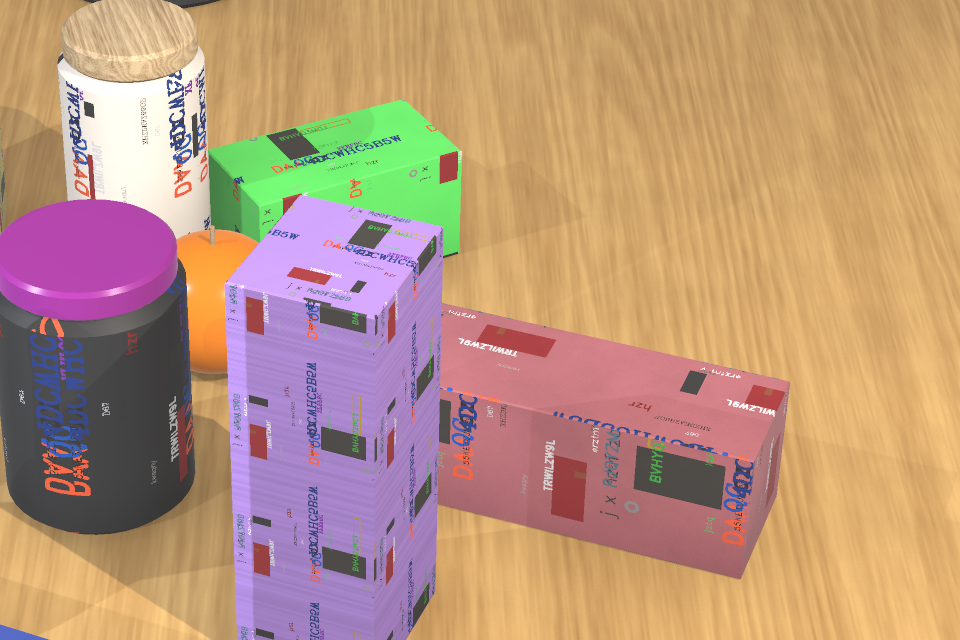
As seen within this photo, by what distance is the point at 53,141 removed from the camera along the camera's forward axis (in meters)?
1.478

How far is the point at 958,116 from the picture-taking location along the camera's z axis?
1532mm

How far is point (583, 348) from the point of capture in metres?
1.195

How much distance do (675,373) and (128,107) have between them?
0.307m

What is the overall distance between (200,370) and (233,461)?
0.224 meters

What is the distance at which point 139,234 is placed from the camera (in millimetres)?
1143

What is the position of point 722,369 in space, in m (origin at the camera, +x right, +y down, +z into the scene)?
(0.114, 0.023, 1.184)

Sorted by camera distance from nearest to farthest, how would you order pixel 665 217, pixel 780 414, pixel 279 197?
pixel 780 414, pixel 279 197, pixel 665 217

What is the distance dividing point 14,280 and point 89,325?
0.127 ft

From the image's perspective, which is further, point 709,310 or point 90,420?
point 709,310

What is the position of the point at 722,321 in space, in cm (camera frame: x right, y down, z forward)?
(12.9, 0.1, 134.1)

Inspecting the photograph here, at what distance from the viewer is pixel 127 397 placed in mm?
1134

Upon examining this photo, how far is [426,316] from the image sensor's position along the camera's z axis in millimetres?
1046

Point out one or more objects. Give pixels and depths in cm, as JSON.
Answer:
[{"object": "jar", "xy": [136, 110], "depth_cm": 125.8}]

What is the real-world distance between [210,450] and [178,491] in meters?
0.052

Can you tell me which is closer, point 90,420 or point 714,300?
point 90,420

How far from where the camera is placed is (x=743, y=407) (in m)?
1.159

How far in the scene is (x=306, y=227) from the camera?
3.400ft
